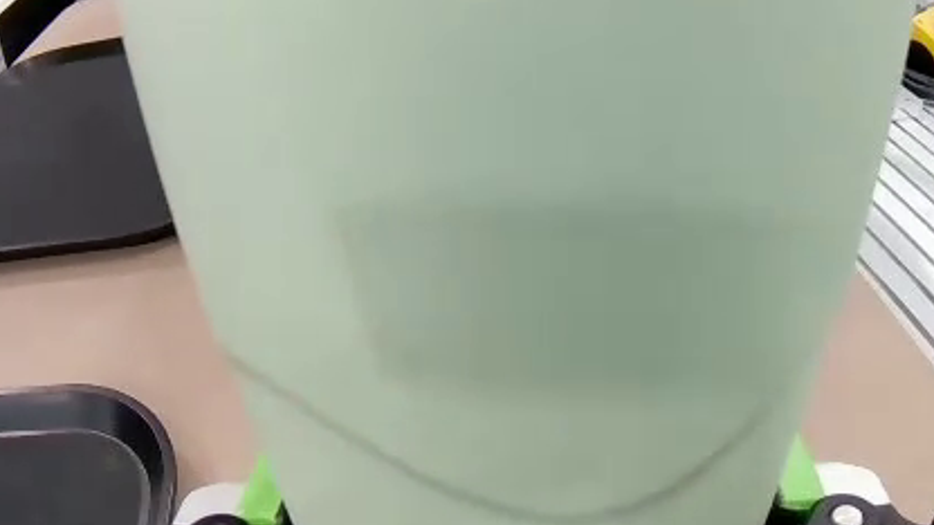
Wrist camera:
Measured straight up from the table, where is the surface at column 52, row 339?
Approx. 0.0 cm
